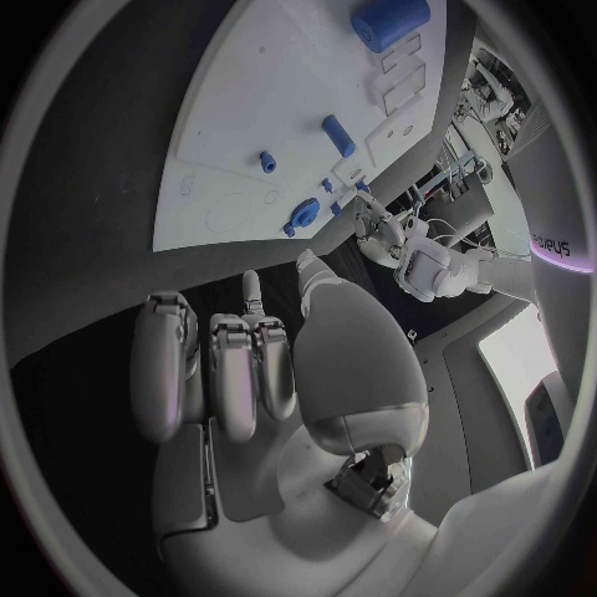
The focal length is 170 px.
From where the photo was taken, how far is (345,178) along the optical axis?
258 mm

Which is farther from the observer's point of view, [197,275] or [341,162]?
[197,275]

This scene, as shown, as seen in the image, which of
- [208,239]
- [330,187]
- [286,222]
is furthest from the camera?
[286,222]

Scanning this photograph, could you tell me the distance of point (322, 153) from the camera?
176 millimetres

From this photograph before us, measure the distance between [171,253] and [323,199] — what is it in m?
0.277

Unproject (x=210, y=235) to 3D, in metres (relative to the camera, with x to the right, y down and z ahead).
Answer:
(-0.114, -0.069, 0.207)

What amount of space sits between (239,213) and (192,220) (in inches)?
2.54

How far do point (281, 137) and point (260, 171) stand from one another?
0.036 metres

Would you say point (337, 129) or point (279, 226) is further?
point (279, 226)

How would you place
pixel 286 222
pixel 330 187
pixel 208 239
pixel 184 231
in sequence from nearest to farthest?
pixel 184 231 → pixel 208 239 → pixel 330 187 → pixel 286 222

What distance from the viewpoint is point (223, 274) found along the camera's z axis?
0.339m

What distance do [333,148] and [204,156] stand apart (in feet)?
0.545

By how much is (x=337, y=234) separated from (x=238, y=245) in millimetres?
443

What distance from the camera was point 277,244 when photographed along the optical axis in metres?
0.386

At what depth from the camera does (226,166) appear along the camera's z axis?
0.121 m

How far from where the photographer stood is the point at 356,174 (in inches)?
10.35

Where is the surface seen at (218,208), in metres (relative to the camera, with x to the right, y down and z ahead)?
(-0.089, -0.085, 0.174)

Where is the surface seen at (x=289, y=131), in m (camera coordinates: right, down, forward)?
(-0.004, -0.122, 0.124)

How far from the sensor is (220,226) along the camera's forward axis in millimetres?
206

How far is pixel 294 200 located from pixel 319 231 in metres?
0.226

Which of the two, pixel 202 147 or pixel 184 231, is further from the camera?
pixel 184 231

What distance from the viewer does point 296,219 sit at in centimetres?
29.5

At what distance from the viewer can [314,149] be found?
16.3cm
